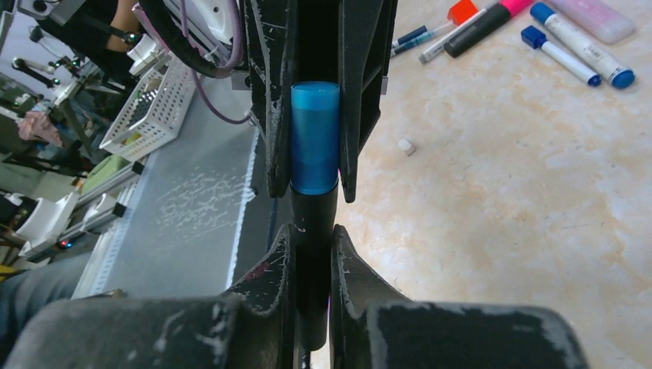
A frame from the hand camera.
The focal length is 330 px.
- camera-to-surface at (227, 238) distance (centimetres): 46.8
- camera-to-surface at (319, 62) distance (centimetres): 13.8
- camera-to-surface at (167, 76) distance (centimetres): 80.3
